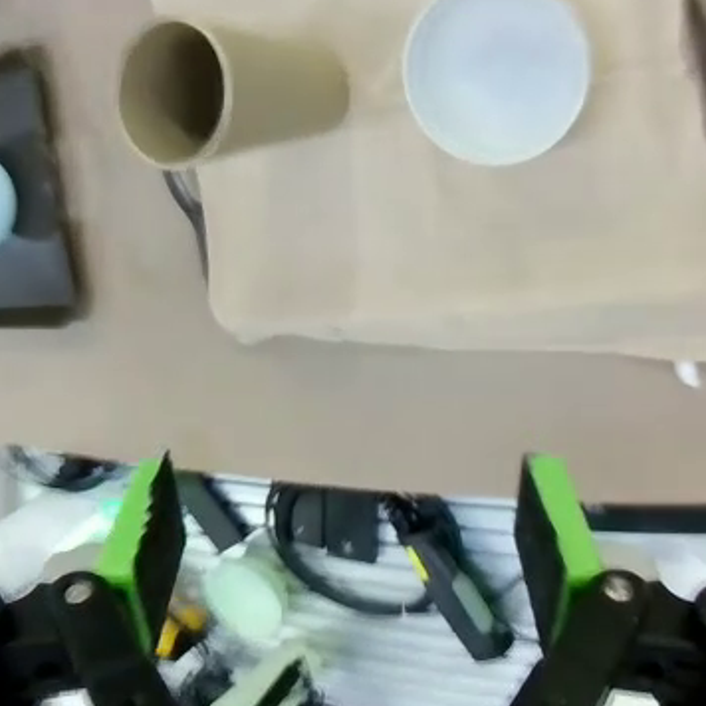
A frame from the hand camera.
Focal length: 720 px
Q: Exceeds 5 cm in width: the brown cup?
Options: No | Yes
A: Yes
